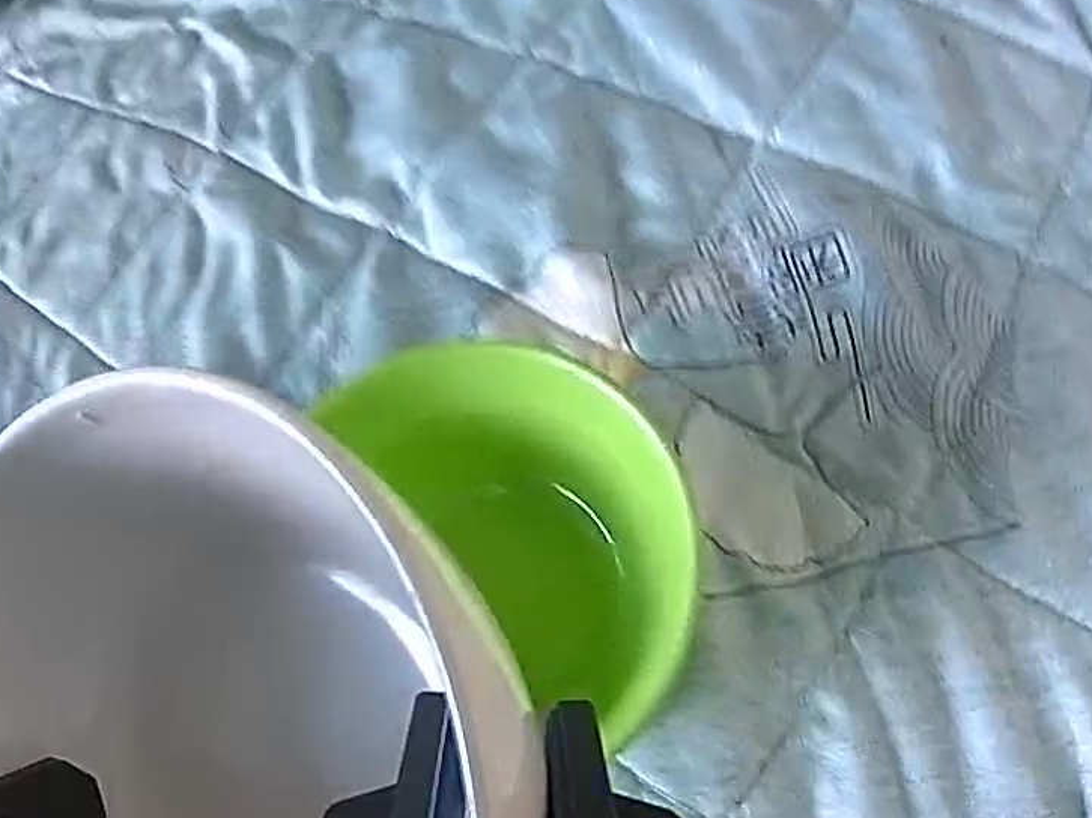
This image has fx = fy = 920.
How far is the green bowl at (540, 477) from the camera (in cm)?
22.2
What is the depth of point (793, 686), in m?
0.22
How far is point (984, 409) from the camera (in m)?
0.23
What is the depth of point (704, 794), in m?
0.21
